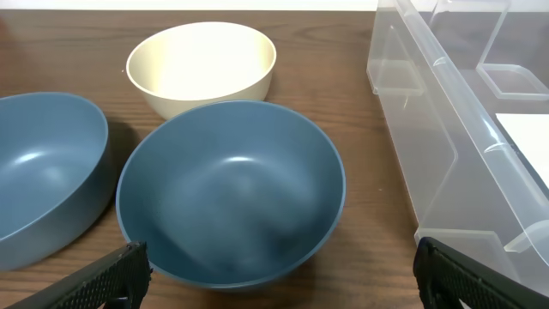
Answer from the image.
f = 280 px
Rotate the picture 90 degrees clockwise: which edge, bottom or top, is the container at (472,183) now closer to?
bottom
Going by the picture, should the grey bowl at (57,172) be shifted right or left to make it less off-centre?
right
